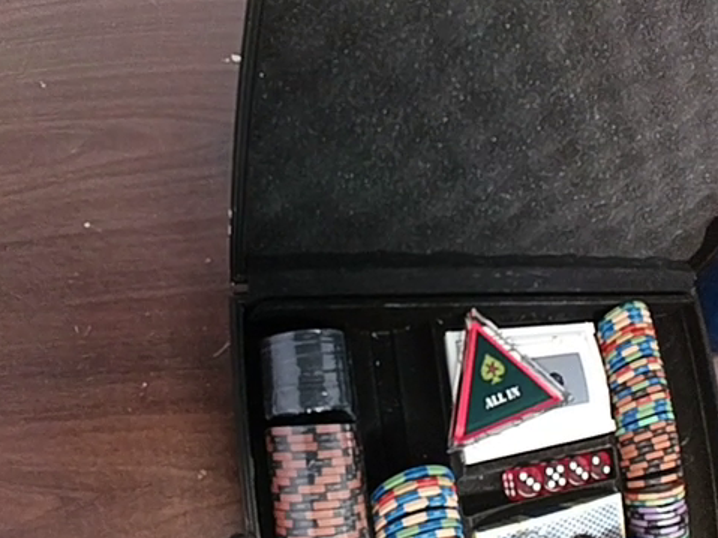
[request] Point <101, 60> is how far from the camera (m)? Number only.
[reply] 0.280
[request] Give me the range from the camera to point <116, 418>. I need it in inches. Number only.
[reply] 8.4
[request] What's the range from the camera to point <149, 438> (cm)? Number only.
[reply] 21.3
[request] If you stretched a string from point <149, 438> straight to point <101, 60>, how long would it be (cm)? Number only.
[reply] 23.2
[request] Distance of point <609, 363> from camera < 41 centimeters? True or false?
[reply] True.
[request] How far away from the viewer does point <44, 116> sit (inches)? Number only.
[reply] 10.1
